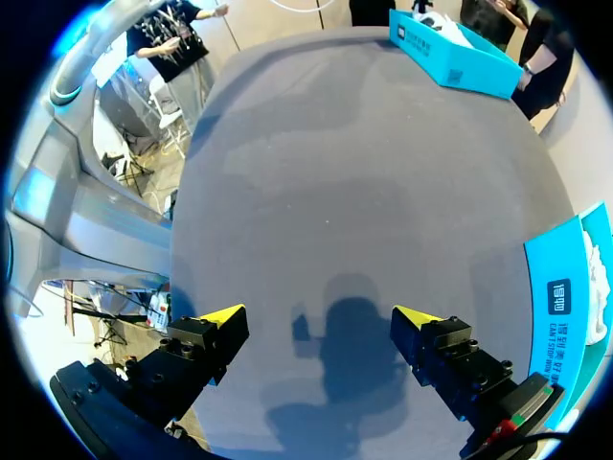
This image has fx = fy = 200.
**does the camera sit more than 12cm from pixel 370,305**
yep

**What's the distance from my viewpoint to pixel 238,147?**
~35.2cm

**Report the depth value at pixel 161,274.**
~58.2cm

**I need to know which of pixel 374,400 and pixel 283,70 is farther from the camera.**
pixel 283,70

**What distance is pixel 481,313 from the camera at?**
~20.6cm

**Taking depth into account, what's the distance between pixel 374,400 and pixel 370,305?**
~14.3cm

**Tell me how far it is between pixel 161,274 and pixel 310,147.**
~70.9cm

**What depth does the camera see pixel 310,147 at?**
~32.1cm

